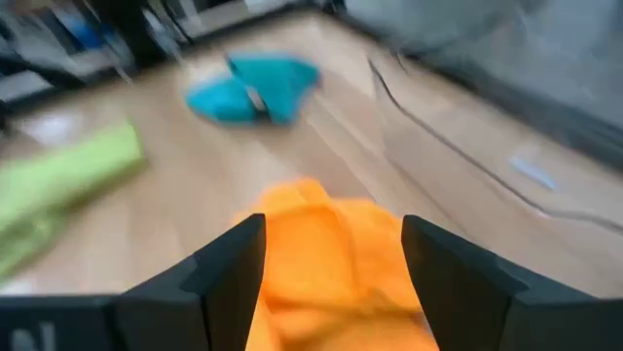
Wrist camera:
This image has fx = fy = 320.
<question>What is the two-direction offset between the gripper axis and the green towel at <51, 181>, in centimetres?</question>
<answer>left 32.2 cm / down 8.2 cm</answer>
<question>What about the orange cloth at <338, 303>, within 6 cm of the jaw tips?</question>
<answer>no</answer>
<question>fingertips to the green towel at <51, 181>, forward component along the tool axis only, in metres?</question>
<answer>0.250 m</answer>
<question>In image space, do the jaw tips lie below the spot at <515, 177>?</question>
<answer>yes</answer>
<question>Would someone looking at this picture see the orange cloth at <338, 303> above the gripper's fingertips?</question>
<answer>no</answer>
